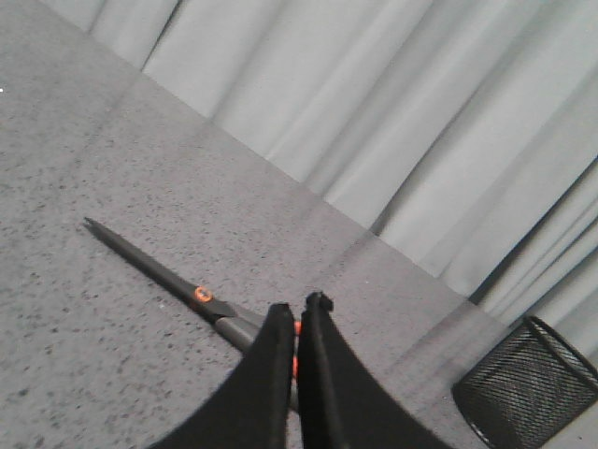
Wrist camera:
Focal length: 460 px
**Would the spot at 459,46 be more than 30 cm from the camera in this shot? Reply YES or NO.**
YES

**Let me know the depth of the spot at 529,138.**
It's 66.5 cm away.

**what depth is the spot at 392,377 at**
Its depth is about 37.5 cm.

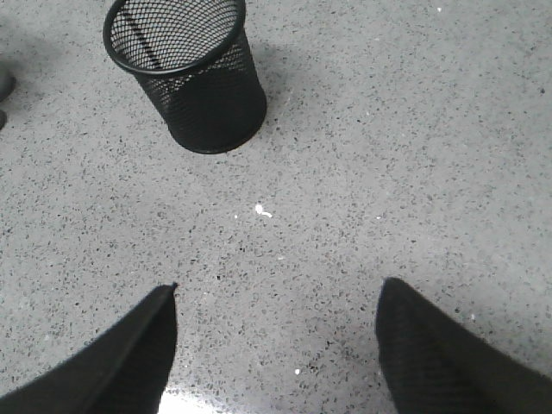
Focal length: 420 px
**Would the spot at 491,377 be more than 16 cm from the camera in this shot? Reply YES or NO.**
NO

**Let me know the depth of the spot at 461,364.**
It's 7.3 cm away.

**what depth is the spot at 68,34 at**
Its depth is about 40.7 cm.

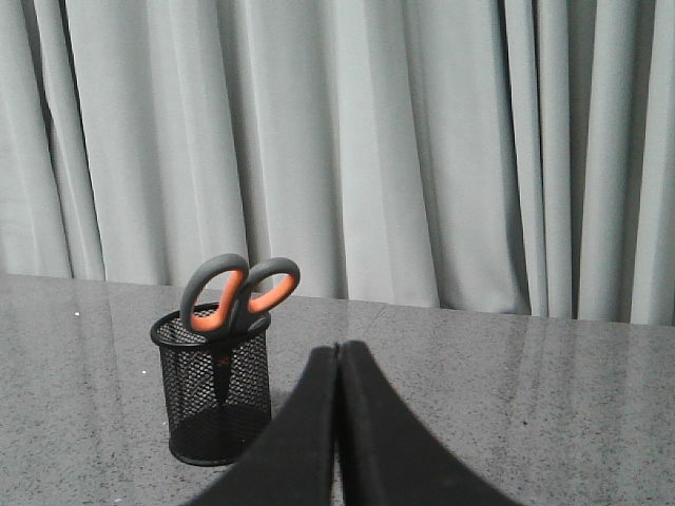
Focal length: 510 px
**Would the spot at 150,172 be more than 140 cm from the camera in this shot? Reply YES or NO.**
NO

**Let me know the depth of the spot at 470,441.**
It's 39.8 cm away.

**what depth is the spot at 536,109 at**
Its depth is about 61.4 cm.

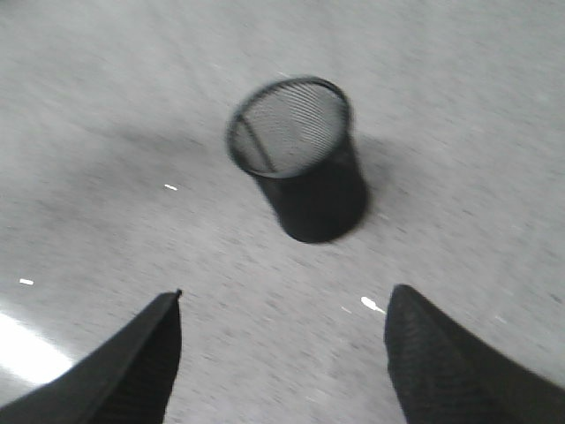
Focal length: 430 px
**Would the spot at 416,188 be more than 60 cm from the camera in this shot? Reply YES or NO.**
NO

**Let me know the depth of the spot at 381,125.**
It's 39.7 cm away.

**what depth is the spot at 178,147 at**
Its depth is about 46.1 cm.

